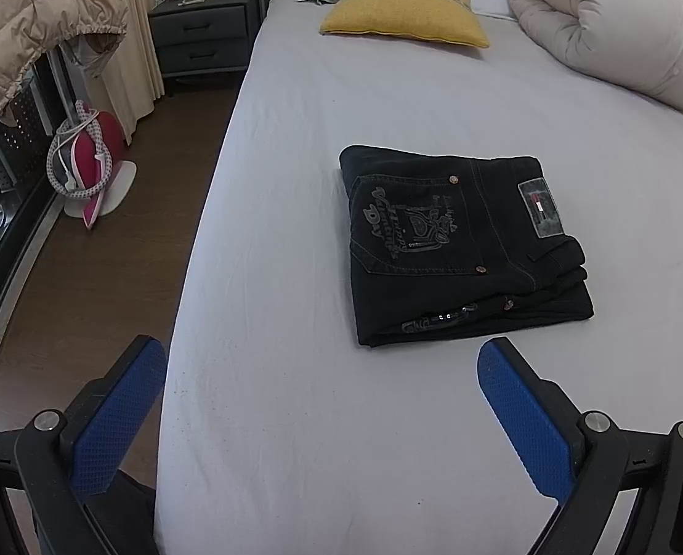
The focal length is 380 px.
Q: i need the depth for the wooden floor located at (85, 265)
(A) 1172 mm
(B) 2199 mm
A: (A)
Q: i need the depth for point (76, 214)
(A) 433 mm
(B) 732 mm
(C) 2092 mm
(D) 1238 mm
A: (D)
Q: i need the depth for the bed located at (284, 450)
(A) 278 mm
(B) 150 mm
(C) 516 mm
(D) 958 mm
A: (A)
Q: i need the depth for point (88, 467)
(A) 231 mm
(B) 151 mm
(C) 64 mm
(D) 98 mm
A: (C)
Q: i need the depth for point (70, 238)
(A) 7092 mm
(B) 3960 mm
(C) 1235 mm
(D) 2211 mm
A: (C)
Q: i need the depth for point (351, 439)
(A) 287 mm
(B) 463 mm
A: (A)
